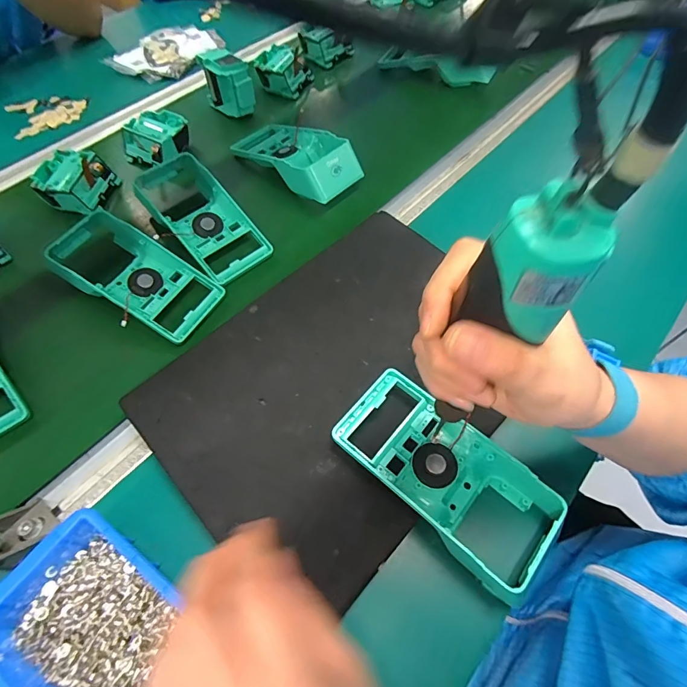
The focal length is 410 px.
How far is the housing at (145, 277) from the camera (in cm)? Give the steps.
Opposite edges: (65, 231), (202, 321)
Real size ≈ 17.8 cm
Size in pixels = √((202 − 65)² + (321 − 231)²) = 164 px
Depth = focal length × real size ÷ size in pixels = 410 × 17.8 ÷ 164 = 44.5 cm
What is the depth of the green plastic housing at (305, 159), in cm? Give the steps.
Opposite edges: (231, 146), (363, 176)
Real size ≈ 17.8 cm
Size in pixels = √((363 − 231)² + (176 − 146)²) = 135 px
Depth = focal length × real size ÷ size in pixels = 410 × 17.8 ÷ 135 = 54.1 cm
